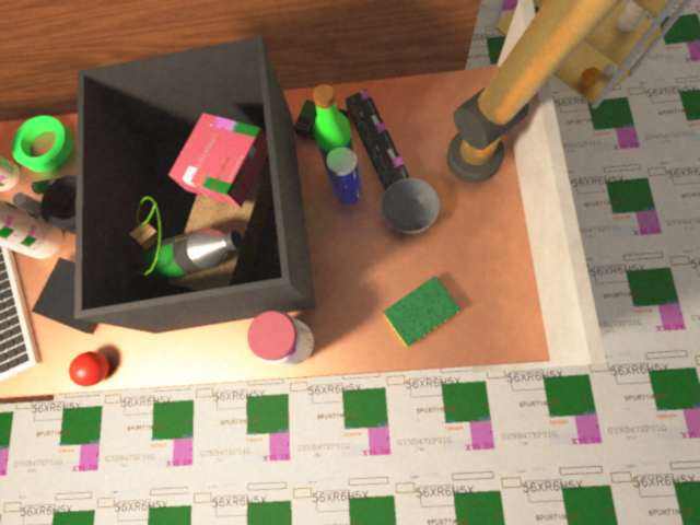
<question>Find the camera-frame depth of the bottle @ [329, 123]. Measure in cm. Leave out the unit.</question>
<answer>71</answer>
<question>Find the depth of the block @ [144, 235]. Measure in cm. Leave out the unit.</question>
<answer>73</answer>
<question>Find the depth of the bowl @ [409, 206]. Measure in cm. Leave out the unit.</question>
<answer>84</answer>
